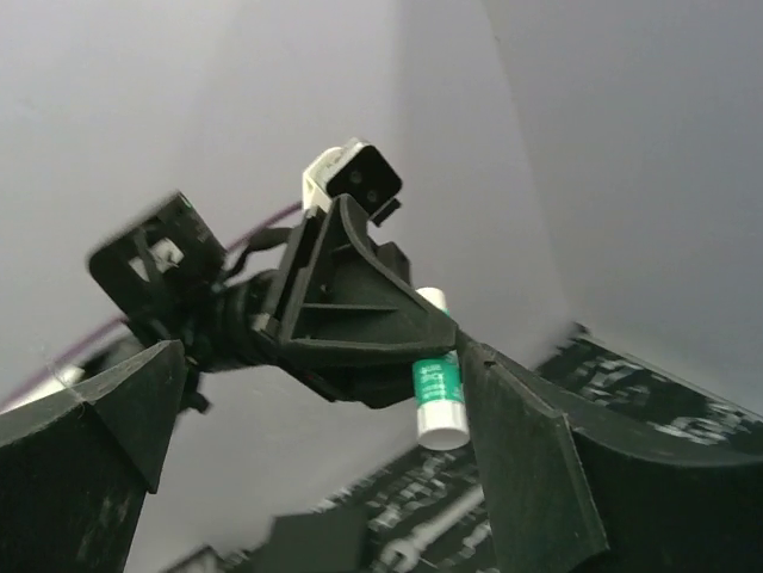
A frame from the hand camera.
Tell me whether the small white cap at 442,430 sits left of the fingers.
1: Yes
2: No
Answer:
2
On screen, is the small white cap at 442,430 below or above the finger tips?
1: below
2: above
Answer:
1
